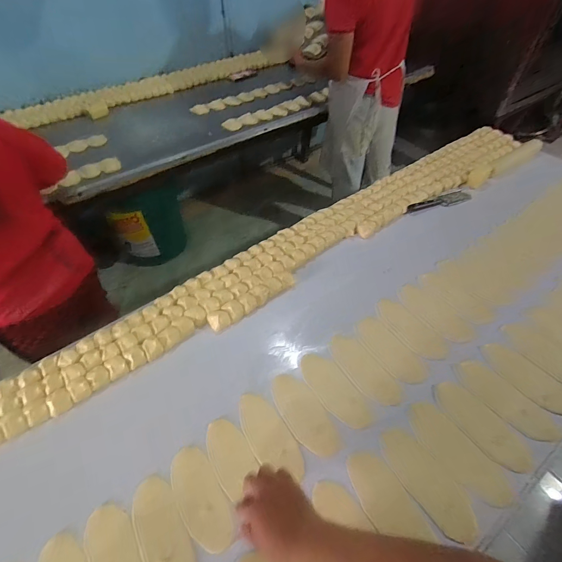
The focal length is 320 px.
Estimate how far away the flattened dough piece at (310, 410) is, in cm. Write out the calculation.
Edge pixels: (278, 376), (331, 455)
True size ≈ 19.4 cm
Size in the image = sqrt((331 - 278)^2 + (455 - 376)^2) = 95 px
Depth = focal length * true size / size in the image = 320 * 19.4 / 95 = 65.3 cm
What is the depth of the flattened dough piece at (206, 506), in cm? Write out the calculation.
Edge pixels: (178, 452), (225, 549)
True size ≈ 19.0 cm
Size in the image = sqrt((225 - 178)^2 + (549 - 452)^2) = 108 px
Depth = focal length * true size / size in the image = 320 * 19.0 / 108 = 56.3 cm
